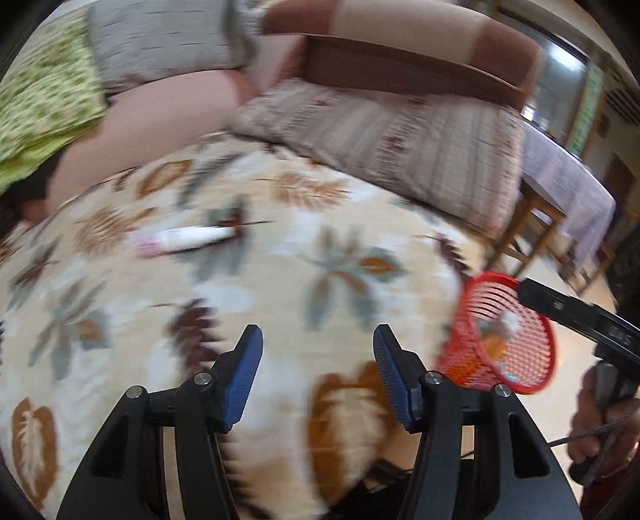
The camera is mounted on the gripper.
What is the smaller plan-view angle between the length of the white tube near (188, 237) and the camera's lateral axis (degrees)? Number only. 15
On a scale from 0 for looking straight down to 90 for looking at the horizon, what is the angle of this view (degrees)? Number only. 44
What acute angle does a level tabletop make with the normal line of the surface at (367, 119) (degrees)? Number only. 65
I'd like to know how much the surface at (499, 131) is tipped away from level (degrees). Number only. 45
